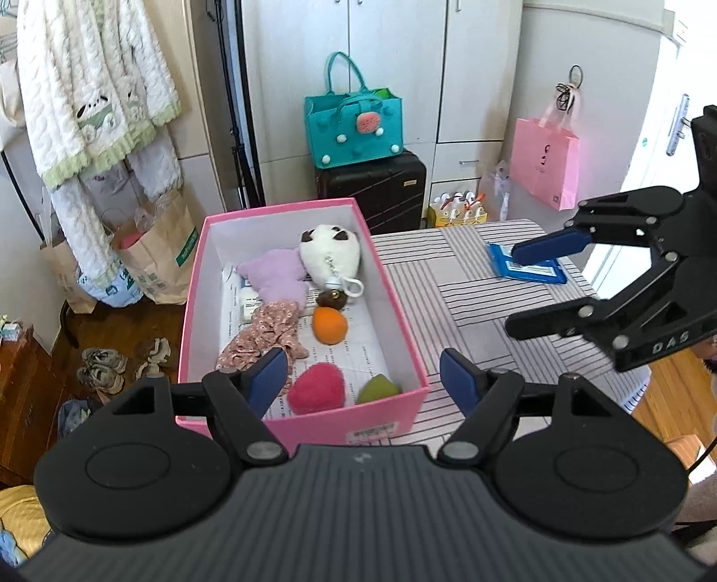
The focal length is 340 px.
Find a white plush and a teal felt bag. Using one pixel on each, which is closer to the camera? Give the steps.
White plush: at (322, 247), depth ≈ 40.0 cm
Teal felt bag: at (349, 128), depth ≈ 91.9 cm
Comparison: 40.0 < 91.9
Closer to the camera: white plush
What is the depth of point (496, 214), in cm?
137.5
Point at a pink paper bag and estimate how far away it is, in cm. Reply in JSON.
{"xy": [546, 150], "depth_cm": 97.4}
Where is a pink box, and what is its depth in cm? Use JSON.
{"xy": [232, 237], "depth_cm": 43.2}
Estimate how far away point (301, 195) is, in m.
1.233
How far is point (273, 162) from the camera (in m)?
1.104
